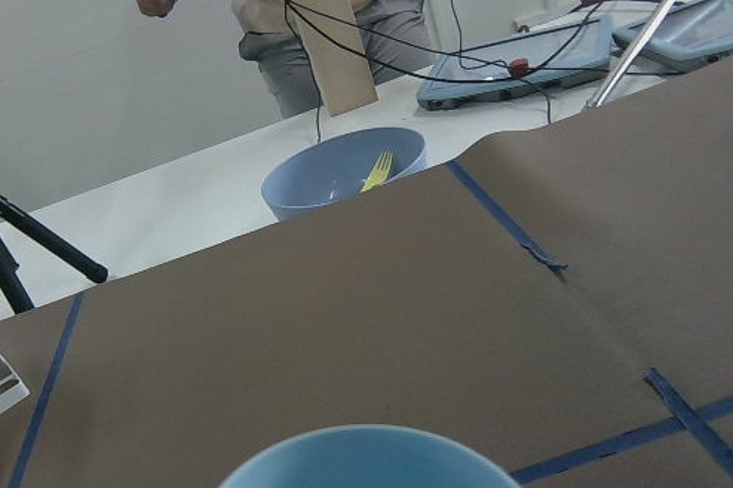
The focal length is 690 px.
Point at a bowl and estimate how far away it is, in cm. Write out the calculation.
Position in the image: (324, 174)
Opposite edges: (263, 194), (423, 139)
Apparent size = sqrt((423 - 263)^2 + (194 - 139)^2) = 169 px
Actual size ≈ 19.6 cm
Depth = focal length * actual size / apparent size = 690 * 19.6 / 169 = 80.0 cm
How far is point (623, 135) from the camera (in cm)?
62.0
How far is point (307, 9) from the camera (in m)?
1.174
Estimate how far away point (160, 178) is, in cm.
126.9
